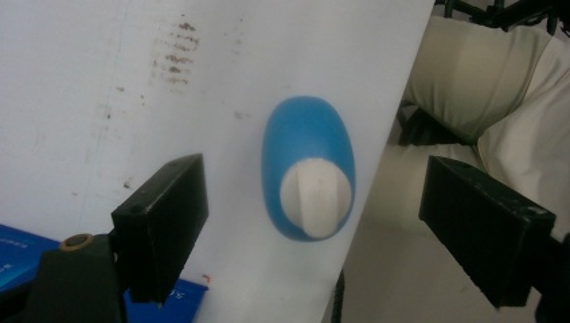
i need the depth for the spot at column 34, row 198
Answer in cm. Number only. 31.5
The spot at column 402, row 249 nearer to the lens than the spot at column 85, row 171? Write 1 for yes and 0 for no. 0
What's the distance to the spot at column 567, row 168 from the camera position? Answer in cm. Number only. 38.3
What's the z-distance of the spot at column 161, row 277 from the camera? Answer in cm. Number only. 7.5
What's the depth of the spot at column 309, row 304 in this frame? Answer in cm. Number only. 34.0
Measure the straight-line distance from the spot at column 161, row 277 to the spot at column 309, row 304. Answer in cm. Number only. 30.4
